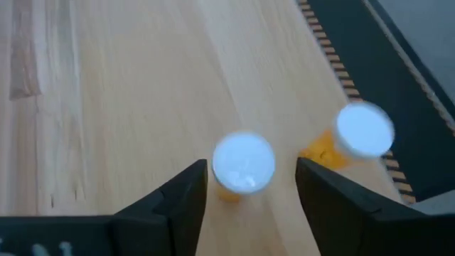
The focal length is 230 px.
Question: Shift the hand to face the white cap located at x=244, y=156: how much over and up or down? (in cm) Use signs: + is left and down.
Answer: +0.5, -1.2

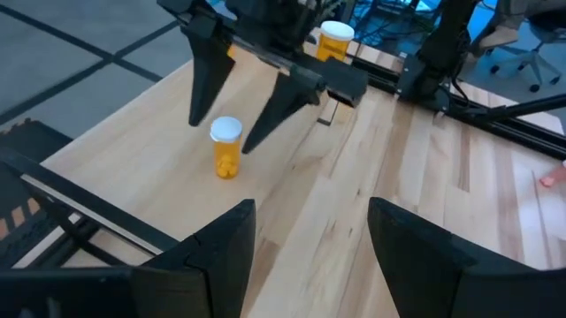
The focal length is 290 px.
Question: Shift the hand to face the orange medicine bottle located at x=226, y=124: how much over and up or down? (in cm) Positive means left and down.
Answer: +6.1, -0.2

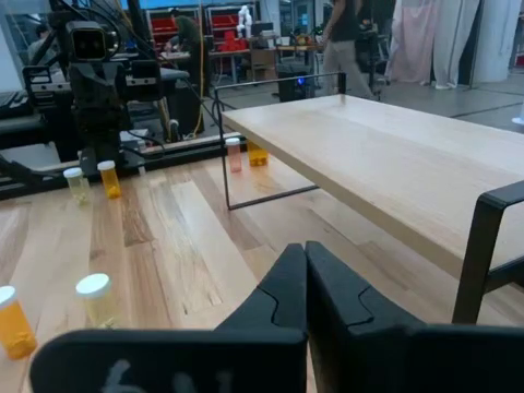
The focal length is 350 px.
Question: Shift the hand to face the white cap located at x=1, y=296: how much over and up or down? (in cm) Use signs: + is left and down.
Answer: +23.2, +12.4

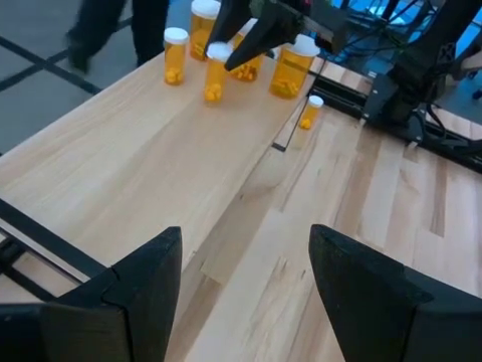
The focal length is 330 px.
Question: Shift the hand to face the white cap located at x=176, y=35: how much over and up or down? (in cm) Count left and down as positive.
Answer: +5.5, -8.7

